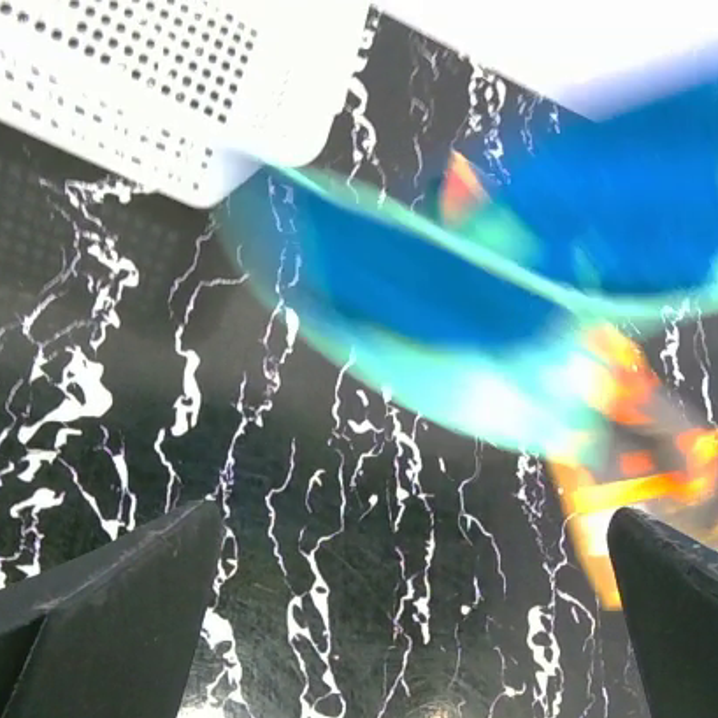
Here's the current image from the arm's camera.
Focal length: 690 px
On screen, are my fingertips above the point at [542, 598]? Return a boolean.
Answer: True.
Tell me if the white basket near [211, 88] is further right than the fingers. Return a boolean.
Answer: False
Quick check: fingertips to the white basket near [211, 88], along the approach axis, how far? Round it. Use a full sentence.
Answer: Along the gripper's pointing direction, the white basket near [211, 88] lies ahead of the fingertips by 39 cm.
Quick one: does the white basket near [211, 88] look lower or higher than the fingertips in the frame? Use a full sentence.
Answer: In the frame, the white basket near [211, 88] appears higher than the fingertips.
